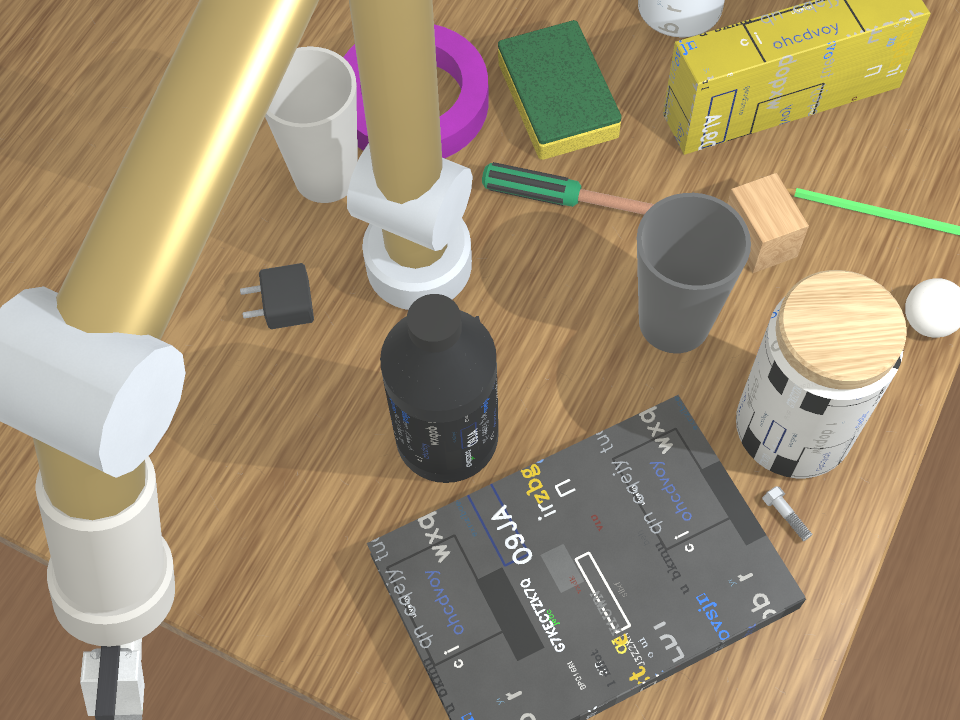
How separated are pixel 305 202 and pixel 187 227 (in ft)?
1.442

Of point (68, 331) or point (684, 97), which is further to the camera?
point (684, 97)

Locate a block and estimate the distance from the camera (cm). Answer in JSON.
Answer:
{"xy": [769, 221], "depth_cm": 89.3}

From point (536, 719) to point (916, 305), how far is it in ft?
1.218

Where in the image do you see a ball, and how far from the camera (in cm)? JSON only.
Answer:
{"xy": [934, 307], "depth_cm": 86.7}

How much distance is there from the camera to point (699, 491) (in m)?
0.829

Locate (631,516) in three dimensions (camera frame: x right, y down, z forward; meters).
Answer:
(0.095, 0.098, 0.822)

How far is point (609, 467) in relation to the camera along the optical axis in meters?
0.837

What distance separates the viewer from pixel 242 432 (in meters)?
0.878

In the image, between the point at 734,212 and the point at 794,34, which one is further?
the point at 794,34

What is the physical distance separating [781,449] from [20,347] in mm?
485

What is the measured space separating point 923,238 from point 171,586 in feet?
1.905

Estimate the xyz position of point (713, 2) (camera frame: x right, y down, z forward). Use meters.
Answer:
(0.175, -0.268, 0.987)

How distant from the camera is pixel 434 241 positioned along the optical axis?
0.831 metres

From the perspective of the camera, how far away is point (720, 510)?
32.39 inches

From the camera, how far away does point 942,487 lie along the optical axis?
1.849 meters

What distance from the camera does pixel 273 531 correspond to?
0.846 meters

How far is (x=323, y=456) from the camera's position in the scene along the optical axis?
2.850ft

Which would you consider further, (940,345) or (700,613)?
(940,345)
